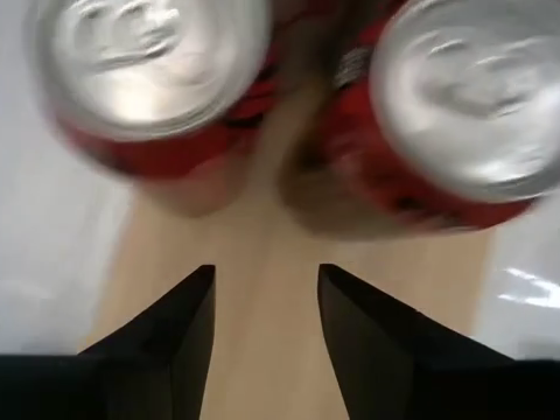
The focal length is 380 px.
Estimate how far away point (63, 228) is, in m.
0.249
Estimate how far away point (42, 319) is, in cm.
24.2
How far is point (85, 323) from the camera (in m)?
0.242
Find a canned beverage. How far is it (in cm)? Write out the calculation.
Pixel: (160, 88)
Endpoints: (49, 107), (270, 107)
Span in the image = 270 - 49 = 221 px
Physical span ≈ 5.2 cm
Depth = focal length × physical span / span in the image = 380 × 5.2 / 221 = 8.9 cm
